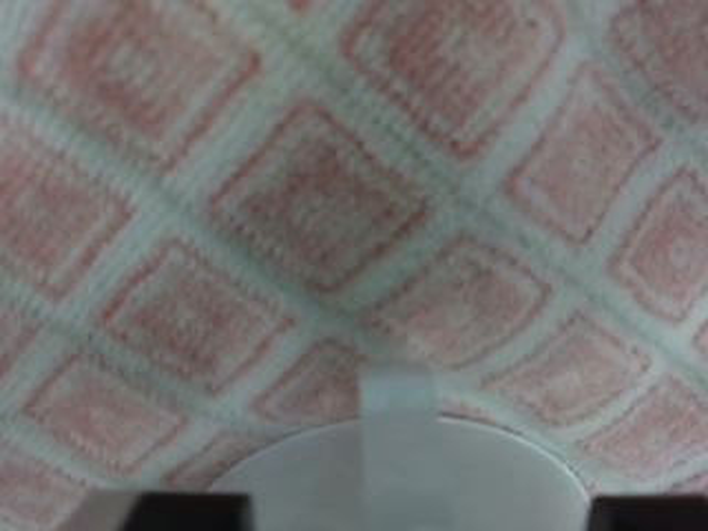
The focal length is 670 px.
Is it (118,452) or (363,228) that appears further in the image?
(118,452)

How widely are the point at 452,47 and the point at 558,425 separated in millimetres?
59

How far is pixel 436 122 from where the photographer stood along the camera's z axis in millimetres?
71

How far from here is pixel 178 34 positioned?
0.215ft

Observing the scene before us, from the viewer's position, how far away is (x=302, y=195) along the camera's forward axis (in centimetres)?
7.3

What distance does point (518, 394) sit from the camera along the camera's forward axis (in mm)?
95

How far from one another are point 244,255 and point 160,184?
0.039 feet

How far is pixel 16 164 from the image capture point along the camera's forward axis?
0.073 m

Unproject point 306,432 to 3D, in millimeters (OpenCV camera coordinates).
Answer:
(-9, 24, 98)

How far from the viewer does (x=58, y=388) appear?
0.090 m

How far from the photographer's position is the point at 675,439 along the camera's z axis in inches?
4.09

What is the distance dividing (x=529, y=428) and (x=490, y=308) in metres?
0.027

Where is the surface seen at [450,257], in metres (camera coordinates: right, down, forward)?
(0.010, -0.001, 0.078)

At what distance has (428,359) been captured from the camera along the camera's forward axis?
88mm

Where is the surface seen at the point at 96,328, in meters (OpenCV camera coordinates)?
(-0.033, 0.008, 0.084)

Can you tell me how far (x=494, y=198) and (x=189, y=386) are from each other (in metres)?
0.046

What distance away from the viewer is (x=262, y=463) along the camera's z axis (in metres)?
0.101

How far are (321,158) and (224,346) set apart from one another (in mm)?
29

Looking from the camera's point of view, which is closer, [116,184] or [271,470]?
[116,184]
